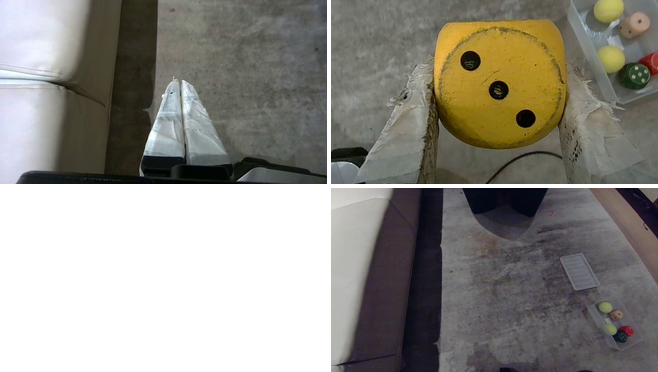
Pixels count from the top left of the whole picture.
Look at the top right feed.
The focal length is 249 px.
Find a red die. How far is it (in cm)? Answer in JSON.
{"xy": [655, 62], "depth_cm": 54.6}
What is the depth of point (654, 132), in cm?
56.9
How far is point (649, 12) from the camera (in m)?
0.56
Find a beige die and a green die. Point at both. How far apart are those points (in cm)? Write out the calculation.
Beige die: pixel (634, 24), depth ≈ 56.5 cm
Green die: pixel (634, 76), depth ≈ 54.5 cm
Difference across the image ≈ 11.9 cm
Depth difference = 56.5 - 54.5 = 2.0 cm
Distance = √(difference across the image² + depth difference²) = √(11.9² + 2.0²) = 12.1 cm
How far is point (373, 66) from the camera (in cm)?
65.7
